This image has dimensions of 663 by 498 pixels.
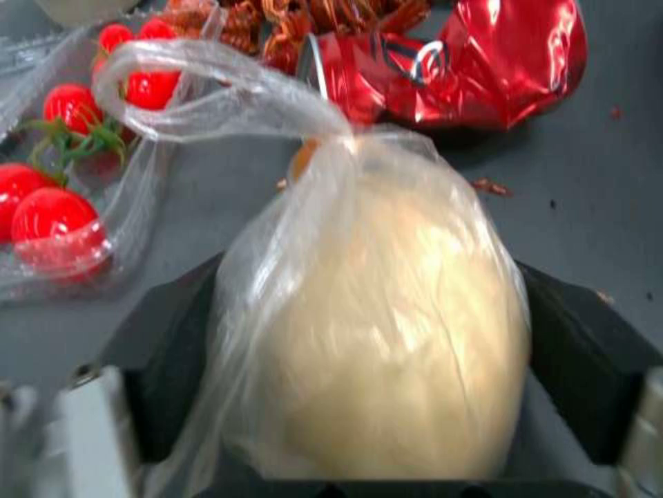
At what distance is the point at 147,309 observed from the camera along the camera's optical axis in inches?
3.51

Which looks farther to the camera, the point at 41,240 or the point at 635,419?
the point at 41,240

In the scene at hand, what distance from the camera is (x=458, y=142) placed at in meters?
0.181

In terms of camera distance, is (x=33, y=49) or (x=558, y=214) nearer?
(x=558, y=214)

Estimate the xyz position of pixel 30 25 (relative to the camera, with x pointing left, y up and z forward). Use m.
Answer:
(0.303, 0.168, 0.333)

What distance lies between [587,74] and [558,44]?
0.263ft

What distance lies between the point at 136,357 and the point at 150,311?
0.049 ft

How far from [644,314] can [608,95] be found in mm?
127

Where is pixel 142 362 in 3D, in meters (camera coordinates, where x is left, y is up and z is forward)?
(0.043, -0.019, 0.074)

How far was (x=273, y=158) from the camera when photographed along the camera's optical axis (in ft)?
0.605

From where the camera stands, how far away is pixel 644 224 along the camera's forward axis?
14.3cm

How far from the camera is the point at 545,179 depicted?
0.162 metres

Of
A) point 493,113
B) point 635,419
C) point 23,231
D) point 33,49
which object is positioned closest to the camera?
point 635,419

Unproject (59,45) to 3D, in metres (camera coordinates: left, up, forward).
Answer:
(0.224, 0.125, 0.271)

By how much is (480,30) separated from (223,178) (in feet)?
0.456

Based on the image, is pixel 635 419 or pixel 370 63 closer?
pixel 635 419

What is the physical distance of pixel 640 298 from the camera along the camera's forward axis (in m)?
0.124

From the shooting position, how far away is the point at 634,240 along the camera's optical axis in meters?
0.139

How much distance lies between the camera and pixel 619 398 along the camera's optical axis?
0.242 ft

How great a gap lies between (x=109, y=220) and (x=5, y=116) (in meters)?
0.144

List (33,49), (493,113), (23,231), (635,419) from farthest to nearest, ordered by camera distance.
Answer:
(33,49) > (493,113) > (23,231) > (635,419)

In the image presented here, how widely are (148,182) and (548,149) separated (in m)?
0.206

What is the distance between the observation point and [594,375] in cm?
7.9
